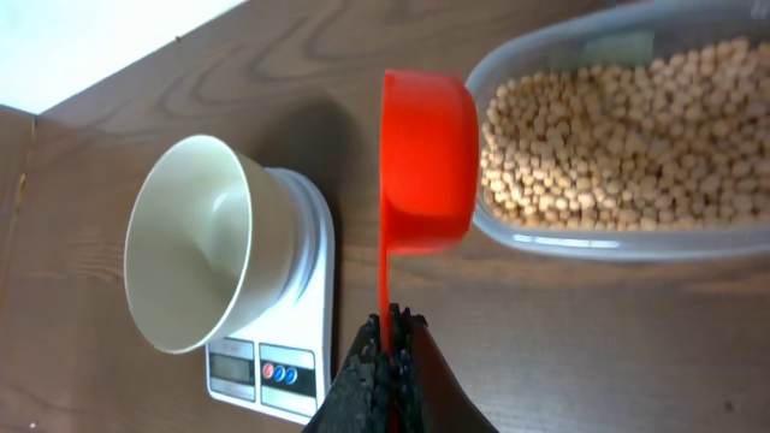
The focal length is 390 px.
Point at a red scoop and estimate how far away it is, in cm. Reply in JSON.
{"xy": [428, 128], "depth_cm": 10.6}
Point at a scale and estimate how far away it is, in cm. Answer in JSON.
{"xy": [268, 365], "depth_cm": 34.3}
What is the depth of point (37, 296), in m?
0.688
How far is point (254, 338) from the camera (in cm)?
35.5
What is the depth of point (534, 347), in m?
0.251
